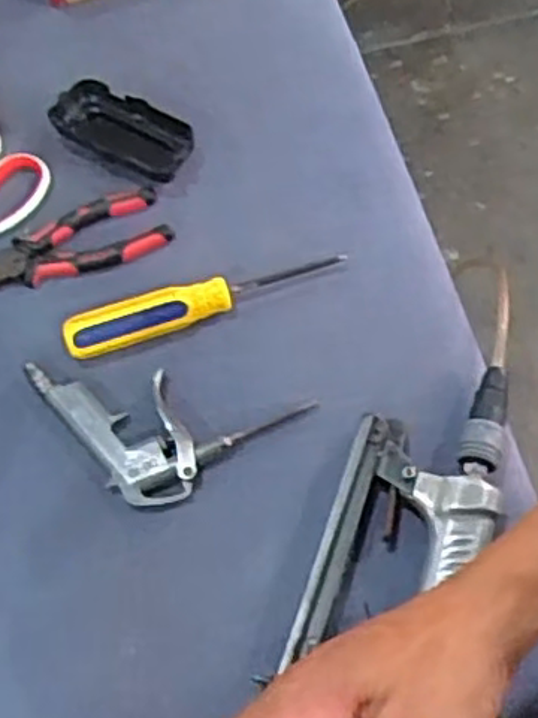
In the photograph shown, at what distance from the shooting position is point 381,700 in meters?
0.333

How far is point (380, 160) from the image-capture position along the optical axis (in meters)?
0.702

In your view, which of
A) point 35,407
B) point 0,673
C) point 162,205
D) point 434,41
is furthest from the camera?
point 434,41

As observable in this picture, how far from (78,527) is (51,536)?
0.017 m

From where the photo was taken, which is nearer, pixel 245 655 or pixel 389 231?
pixel 245 655

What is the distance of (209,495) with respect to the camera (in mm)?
588

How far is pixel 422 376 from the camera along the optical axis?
24.35 inches

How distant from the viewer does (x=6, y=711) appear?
0.538m

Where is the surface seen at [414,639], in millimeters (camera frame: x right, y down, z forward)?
(55, 106, 343)

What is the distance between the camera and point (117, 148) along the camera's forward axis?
0.706 metres

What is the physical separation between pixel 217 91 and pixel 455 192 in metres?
0.918

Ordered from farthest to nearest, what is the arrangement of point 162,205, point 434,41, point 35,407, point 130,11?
point 434,41
point 130,11
point 162,205
point 35,407

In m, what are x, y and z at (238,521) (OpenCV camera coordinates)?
(-0.019, 0.103, 0.585)

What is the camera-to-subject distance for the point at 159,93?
717mm

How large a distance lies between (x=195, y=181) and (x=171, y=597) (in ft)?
1.005

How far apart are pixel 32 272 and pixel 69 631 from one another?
0.251m

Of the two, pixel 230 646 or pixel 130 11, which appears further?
pixel 130 11

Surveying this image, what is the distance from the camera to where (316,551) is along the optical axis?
0.580m

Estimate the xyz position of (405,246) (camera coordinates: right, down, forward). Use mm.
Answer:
(101, -84, 659)

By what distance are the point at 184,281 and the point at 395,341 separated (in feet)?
0.513

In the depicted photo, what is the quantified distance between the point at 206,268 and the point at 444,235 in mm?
941

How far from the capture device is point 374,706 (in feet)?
1.104

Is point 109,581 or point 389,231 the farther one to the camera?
point 389,231
